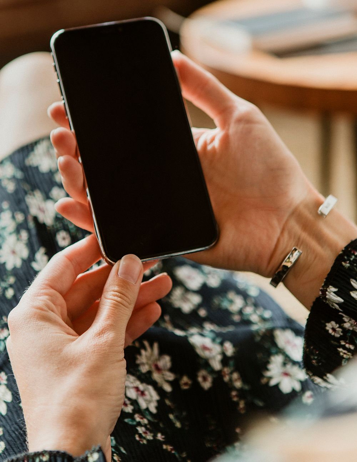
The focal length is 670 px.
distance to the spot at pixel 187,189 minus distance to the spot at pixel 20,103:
-2.4 inches
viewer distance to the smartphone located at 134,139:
15.6 inches
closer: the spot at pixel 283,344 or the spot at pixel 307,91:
the spot at pixel 283,344
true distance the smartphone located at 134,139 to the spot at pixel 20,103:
4.3 inches
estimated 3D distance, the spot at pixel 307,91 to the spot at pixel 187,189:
6.5 inches
